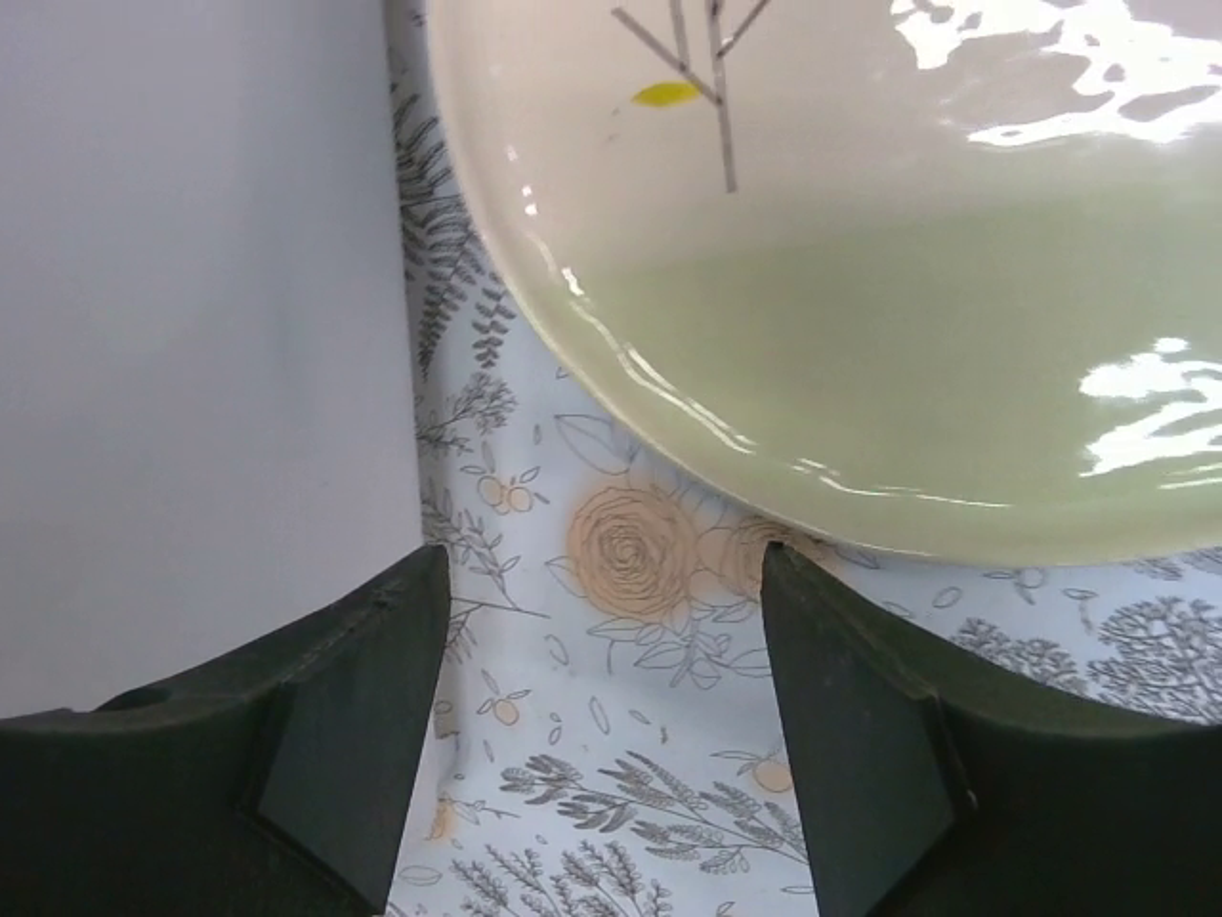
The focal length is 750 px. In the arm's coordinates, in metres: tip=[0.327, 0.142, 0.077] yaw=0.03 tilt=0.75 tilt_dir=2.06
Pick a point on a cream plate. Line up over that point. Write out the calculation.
Cream plate: at (881, 256)
Where the gripper would land: (696, 490)
Offset right in the image ~ 0.046 m
Offset up in the image ~ 0.059 m
Image right, in the arm's axes = (cos(yaw), sin(yaw)) = (cos(0.03), sin(0.03)) = (1.000, 0.030)
Image up, in the arm's axes = (-sin(yaw), cos(yaw)) = (-0.030, 1.000)
Move = offset right * image right + offset up * image up = 0.046 * (1.000, 0.030) + 0.059 * (-0.030, 1.000) = (0.044, 0.060) m
Goal = tip + move = (0.327, 0.142) + (0.044, 0.060) = (0.371, 0.202) m
Distance to move = sqrt(0.044**2 + 0.060**2) = 0.074 m
Already lined up (within 0.02 m)? 0.074 >= 0.02, so no
